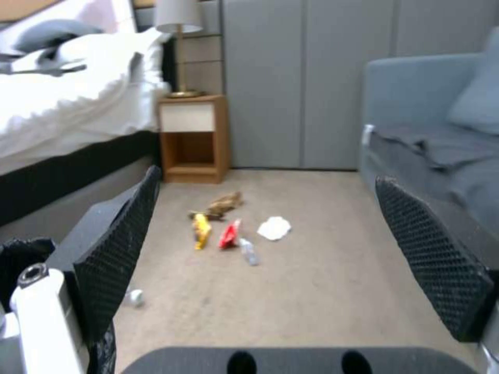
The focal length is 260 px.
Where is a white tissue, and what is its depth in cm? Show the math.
Location: (274, 227)
Endpoints: (265, 237), (284, 218)
Size in the image = √((284 - 265)² + (237 - 218)²) = 27 px
Real size ≈ 12.7 cm
Depth = focal length × real size / size in the image = 260 × 12.7 / 27 = 122.3 cm
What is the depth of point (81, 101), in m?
1.02
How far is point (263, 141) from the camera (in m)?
1.87
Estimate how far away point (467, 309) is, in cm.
7.4
